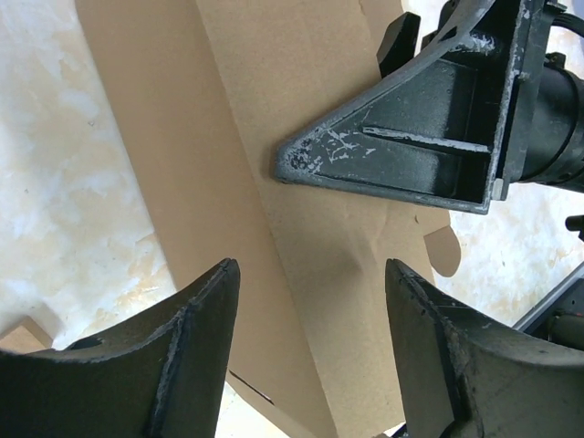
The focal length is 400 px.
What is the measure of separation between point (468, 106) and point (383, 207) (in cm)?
5.2

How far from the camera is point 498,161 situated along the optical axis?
0.154 metres

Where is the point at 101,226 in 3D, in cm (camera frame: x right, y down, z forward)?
(-14.0, 0.6, 29.6)

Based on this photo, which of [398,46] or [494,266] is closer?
[398,46]

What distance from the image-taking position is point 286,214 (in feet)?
0.477

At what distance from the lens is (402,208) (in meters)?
0.157

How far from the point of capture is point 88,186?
0.292 m

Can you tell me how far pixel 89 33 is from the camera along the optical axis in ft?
0.906

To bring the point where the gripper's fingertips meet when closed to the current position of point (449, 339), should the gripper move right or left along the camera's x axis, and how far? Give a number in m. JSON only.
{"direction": "right", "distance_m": 0.025}

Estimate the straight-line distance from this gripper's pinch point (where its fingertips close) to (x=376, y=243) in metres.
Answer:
0.028

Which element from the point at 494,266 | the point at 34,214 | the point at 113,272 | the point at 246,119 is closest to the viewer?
the point at 246,119

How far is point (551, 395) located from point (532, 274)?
55.7cm

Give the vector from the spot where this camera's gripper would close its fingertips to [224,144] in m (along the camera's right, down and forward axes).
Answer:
(-0.034, -0.048, 0.006)

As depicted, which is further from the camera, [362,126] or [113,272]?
[113,272]

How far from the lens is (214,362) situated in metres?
0.115

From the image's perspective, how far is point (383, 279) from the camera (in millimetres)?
156

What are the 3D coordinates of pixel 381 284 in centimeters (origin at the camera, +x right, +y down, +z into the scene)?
(3.6, 2.6, 15.6)

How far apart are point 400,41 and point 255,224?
126mm

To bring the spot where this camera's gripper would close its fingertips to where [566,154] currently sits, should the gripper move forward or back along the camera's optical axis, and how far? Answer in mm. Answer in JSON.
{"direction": "forward", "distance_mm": 29}

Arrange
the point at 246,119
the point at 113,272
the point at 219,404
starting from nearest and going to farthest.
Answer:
the point at 219,404 → the point at 246,119 → the point at 113,272

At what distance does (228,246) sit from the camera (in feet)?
0.615

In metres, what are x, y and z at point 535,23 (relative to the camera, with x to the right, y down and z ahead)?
(0.094, -0.076, 0.147)

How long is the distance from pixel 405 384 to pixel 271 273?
0.211 ft

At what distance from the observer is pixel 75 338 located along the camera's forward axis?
0.291m

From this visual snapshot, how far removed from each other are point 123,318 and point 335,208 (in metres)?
0.226

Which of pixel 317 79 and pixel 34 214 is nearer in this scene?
pixel 317 79

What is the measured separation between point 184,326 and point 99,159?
244 mm
